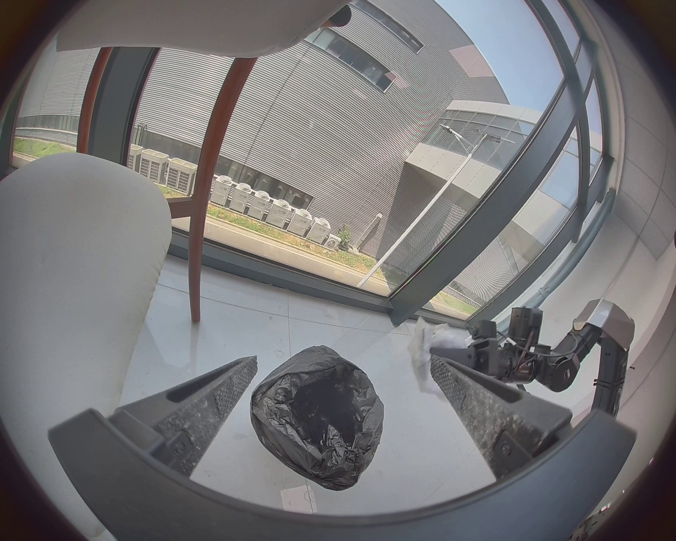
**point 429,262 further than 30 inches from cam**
Yes.

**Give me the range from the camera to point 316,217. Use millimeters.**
670 millimeters.

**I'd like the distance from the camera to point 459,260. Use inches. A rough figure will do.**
32 inches.

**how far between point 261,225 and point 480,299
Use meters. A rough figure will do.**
2.05 meters.

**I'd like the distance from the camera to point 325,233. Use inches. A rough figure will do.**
28 inches.

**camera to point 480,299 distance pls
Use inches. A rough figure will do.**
62 inches.

